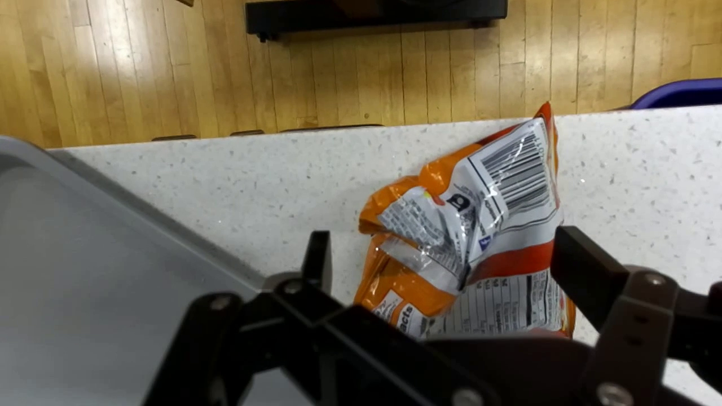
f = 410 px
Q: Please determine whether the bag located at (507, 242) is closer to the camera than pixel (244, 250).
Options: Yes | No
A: Yes
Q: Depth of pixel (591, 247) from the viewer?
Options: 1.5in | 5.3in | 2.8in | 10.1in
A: 5.3in
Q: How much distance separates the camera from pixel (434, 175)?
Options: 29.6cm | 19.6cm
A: 19.6cm
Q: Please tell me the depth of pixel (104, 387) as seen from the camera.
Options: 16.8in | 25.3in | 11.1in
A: 11.1in
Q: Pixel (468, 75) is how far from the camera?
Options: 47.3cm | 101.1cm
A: 101.1cm
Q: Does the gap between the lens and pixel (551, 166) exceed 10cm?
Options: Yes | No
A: Yes
